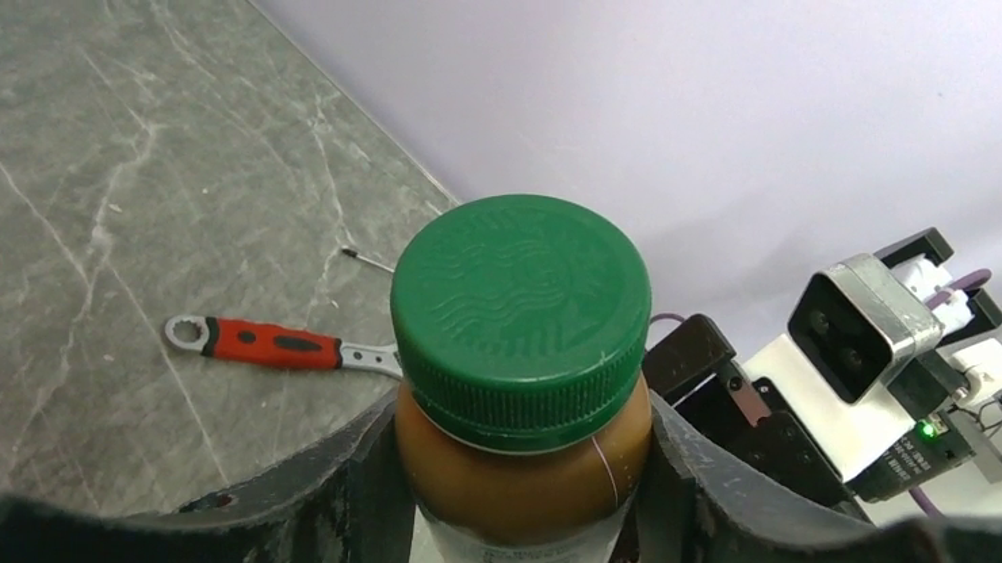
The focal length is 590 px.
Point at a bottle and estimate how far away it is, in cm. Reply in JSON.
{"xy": [520, 290], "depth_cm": 9.2}
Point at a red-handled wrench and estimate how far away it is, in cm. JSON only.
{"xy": [233, 339], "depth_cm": 46.4}
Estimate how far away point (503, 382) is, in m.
0.082
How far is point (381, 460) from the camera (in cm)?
10.4
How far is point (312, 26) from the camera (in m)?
0.762
